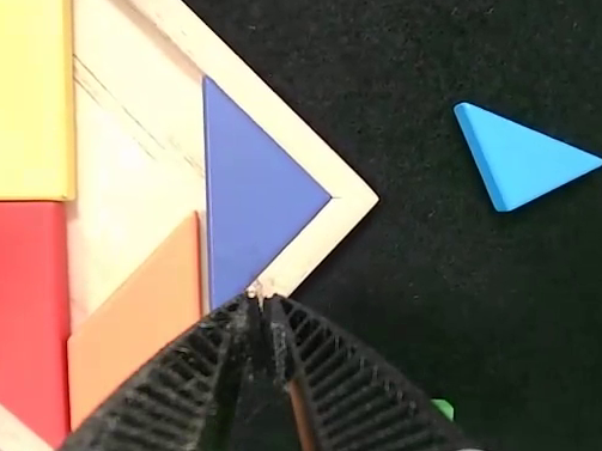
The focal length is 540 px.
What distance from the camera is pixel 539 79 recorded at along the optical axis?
0.159 metres

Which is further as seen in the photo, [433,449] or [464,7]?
[464,7]

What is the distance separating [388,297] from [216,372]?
0.230 ft

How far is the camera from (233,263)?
14.8 cm

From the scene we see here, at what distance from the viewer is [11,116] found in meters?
0.143

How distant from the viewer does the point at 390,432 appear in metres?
0.085

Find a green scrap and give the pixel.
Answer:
[443,409]

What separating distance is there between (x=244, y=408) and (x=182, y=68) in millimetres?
96

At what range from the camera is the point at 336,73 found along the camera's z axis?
6.09 inches

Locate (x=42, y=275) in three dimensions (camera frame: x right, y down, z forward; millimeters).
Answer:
(-67, 13, 144)

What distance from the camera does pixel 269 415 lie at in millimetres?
154

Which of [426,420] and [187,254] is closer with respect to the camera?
[426,420]

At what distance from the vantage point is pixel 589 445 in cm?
16.2

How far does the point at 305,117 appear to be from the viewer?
0.154m

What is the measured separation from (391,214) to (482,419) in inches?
2.67

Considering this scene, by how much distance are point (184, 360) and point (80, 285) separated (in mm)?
59

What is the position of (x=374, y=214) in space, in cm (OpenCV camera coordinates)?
(2.1, -0.3, 15.6)
